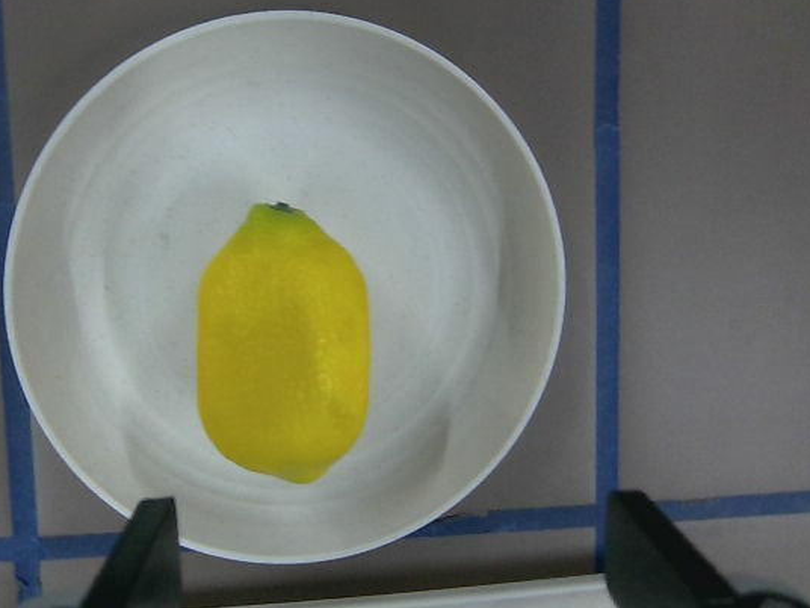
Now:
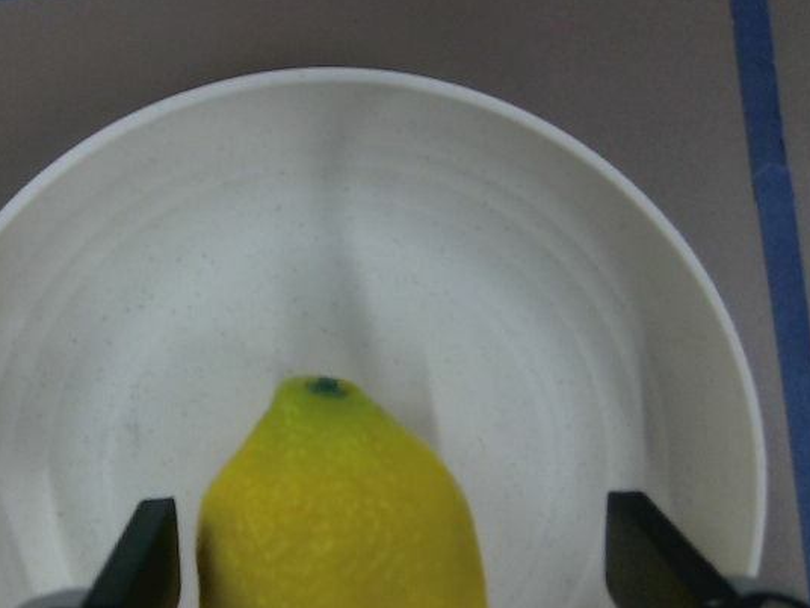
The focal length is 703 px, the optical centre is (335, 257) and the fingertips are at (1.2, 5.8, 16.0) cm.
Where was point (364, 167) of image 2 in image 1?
[342, 84]
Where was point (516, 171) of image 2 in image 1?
[437, 99]
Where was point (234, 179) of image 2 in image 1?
[256, 80]
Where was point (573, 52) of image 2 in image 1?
[489, 28]
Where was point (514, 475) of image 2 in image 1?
[410, 304]
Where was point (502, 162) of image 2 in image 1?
[429, 92]
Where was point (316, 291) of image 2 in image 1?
[298, 163]
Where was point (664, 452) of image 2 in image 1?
[508, 300]
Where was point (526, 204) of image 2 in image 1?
[442, 124]
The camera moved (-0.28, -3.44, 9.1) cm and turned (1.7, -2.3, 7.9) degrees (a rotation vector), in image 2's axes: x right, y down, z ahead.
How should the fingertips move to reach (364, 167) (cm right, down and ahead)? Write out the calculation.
Same point in image 1: (342, 84)
Lens distortion: small
With the camera's turn undone = (342, 84) rotated by (-1.7, 2.3, -7.9) degrees = (348, 105)
Shift in y = 105 − 167 = -62 px
Pixels from centre = 105 − 257 = -152 px
Depth = (focal length × move down − pixels from centre × move ahead) ÷ shift = (703 × (-3.44) − (-152) × 9.1) ÷ (-62) = (-2418.32 − (-1383.2)) ÷ (-62) = -1035.12 ÷ (-62) = 16.7 cm
Right of the camera = (x − centre x) × depth ÷ focal length = (364 − 335) × 16.7 ÷ 703 = 0.7 cm
Down from the camera = (y − centre y) × depth ÷ focal length = (167 − 257) × 16.7 ÷ 703 = -2.1 cm
From the fingertips = (right, down, depth) − fingertips = (0.7, -2.1, 16.7) − (1.2, 5.8, 16.0) = (-0.5, -7.9, 0.7) cm
If I closed now, would that point be between the fingertips? no
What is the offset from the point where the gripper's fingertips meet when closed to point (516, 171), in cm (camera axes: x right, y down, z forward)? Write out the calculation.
Same point in image 1: (437, 99)
Lens distortion: small
With the camera's turn undone = (437, 99) rotated by (-1.7, 2.3, -7.9) degrees = (444, 105)
Shift in x = 444 − 516 = -72 px
Pixels from centre = 444 − 335 = 109 px
Depth = (focal length × move right − pixels from centre × move ahead) ÷ shift = (703 × (-0.28) − 109 × 9.1) ÷ (-72) = (-196.84 − 991.9) ÷ (-72) = -1188.74 ÷ (-72) = 16.5 cm
Right of the camera = (x − centre x) × depth ÷ focal length = (516 − 335) × 16.5 ÷ 703 = 4.2 cm
Down from the camera = (y − centre y) × depth ÷ focal length = (171 − 257) × 16.5 ÷ 703 = -2.0 cm
From the fingertips = (right, down, depth) − fingertips = (4.2, -2.0, 16.5) − (1.2, 5.8, 16.0) = (3.0, -7.8, 0.5) cm
If I closed now, would that point be between the fingertips? no
